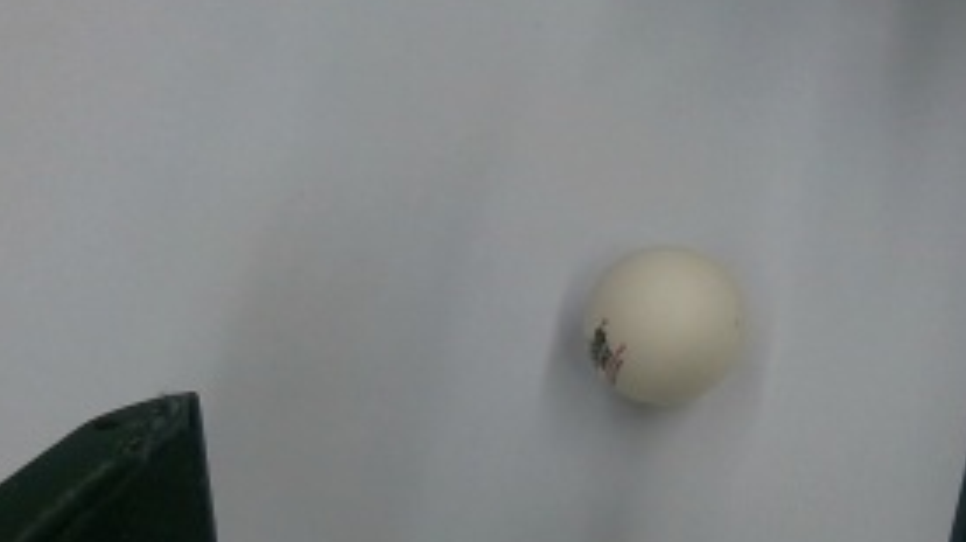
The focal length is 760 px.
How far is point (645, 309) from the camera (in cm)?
18.3
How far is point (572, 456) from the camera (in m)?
0.216
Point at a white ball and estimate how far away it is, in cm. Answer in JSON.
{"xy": [659, 326], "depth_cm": 18.2}
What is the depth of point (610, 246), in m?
0.233
